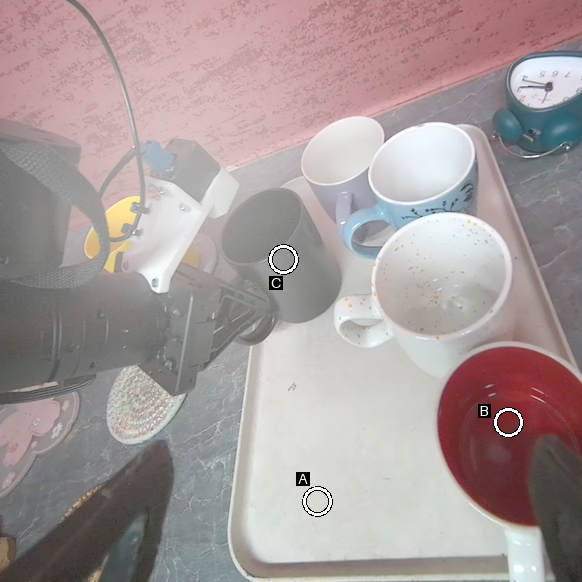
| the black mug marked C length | 12.3 centimeters. |
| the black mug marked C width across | 7.4 centimeters. |
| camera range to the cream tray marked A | 27.7 centimeters. |
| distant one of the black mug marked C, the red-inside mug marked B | The black mug. |
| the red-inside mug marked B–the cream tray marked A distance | 15.1 centimeters. |
